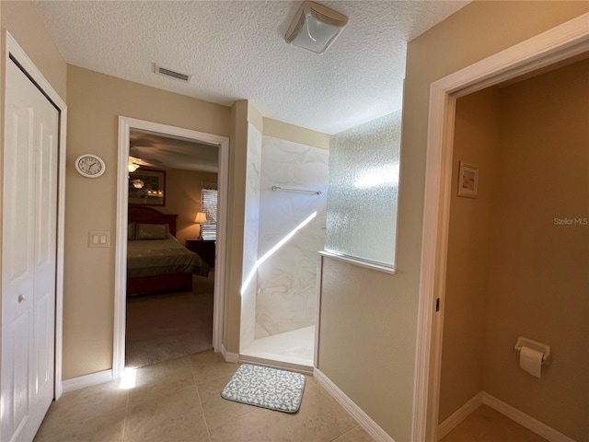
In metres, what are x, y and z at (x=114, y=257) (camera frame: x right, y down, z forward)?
(-1.41, 0.29, 1.95)

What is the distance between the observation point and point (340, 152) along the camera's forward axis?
2.32 metres

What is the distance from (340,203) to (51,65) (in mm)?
2164

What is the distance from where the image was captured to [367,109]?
2.23 meters

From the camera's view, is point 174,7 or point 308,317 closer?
point 174,7

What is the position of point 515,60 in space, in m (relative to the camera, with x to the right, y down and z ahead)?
(0.89, -0.65, 1.00)

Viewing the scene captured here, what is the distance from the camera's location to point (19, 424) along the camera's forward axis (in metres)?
1.26

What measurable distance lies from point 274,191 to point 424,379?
199cm

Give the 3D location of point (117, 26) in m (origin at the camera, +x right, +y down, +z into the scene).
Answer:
(-1.00, -1.09, 1.39)

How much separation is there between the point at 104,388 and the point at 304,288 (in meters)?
1.94

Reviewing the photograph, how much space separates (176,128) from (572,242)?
2951mm

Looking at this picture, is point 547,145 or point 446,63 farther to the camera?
point 547,145

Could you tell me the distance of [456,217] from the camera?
5.14 ft

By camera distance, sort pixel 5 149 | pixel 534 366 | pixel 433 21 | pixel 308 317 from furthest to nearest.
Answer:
pixel 308 317 > pixel 534 366 > pixel 433 21 > pixel 5 149

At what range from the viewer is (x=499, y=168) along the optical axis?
1.82 m

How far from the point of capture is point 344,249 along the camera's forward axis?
6.78 feet

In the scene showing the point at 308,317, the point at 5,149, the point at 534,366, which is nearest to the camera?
the point at 5,149

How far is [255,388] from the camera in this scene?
1.93 metres

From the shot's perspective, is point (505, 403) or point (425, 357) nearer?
point (425, 357)

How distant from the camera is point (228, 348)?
7.59 ft

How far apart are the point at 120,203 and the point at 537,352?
3122 millimetres

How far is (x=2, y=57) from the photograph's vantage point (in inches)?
40.4

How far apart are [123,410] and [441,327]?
6.90 ft
